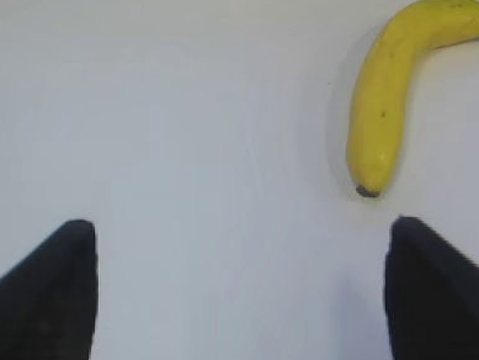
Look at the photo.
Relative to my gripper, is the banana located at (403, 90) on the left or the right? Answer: Going by the photo, right.
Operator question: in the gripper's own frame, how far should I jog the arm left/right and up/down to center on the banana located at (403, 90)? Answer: The gripper should go 4.3 in to the right and 2.5 in down.
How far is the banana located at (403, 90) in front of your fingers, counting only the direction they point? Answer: 10.7 in along the approach axis.
